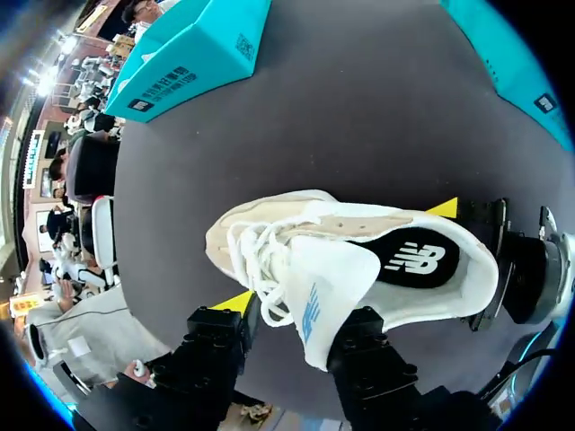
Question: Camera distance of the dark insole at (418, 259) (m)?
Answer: That's 0.143 meters.

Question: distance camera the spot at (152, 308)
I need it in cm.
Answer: Its depth is about 39.7 centimeters.

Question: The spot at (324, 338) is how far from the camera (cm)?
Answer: I'd estimate 6.9 centimeters.

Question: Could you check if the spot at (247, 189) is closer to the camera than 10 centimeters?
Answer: no

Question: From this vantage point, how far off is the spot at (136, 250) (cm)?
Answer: About 40.0 centimeters.

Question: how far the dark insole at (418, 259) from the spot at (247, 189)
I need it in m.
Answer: roughly 0.218 meters

